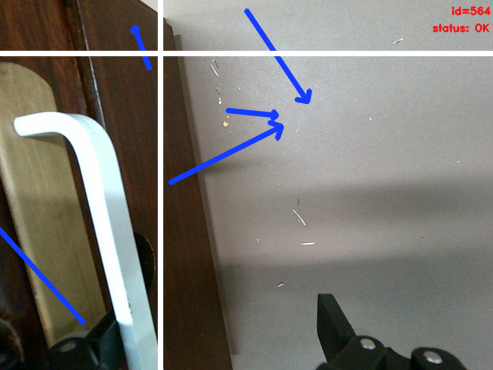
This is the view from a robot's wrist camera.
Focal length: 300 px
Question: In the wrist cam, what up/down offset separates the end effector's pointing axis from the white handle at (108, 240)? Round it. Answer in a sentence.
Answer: The TCP, moving up or down in the tool frame to center on the white handle at (108, 240), needs to go 5 cm up.

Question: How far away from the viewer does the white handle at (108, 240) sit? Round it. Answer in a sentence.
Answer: The white handle at (108, 240) sits 11 cm from the camera.

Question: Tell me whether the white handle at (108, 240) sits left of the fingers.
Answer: yes

